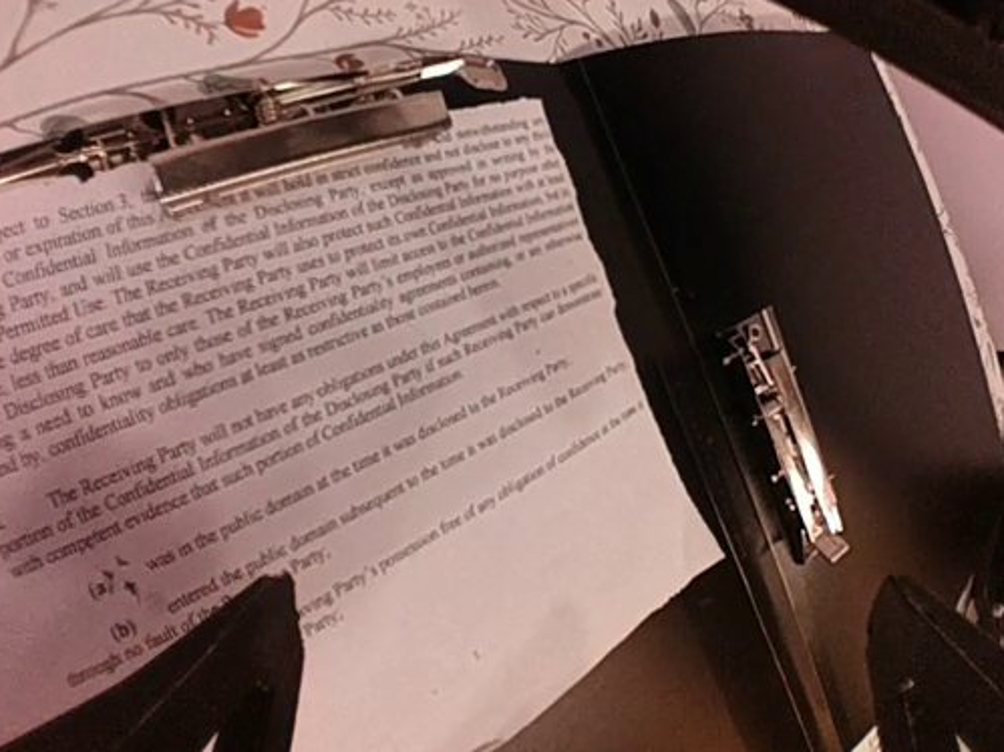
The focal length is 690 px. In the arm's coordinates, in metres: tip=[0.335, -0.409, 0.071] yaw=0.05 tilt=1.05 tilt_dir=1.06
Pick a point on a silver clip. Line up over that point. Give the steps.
Silver clip: at (757, 344)
Spot straight below the gripper: (398, 591)
Error right in the picture ≈ 0.130 m
Error up in the picture ≈ 0.080 m
Picture right, in the arm's axes = (cos(yaw), sin(yaw)) = (cos(0.05), sin(0.05)) = (0.999, 0.050)
Picture up, in the arm's axes = (-sin(yaw), cos(yaw)) = (-0.050, 0.999)
Move = error right × picture right + error up × picture up = 0.130 × (0.999, 0.050) + 0.080 × (-0.050, 0.999) = (0.126, 0.086) m
Goal = tip + move = (0.335, -0.409) + (0.126, 0.086) = (0.461, -0.323) m
Distance to move = √(0.126² + 0.086²) = 0.153 m
Lined up before moving (within 0.02 m)? 0.153 ≥ 0.02, so no
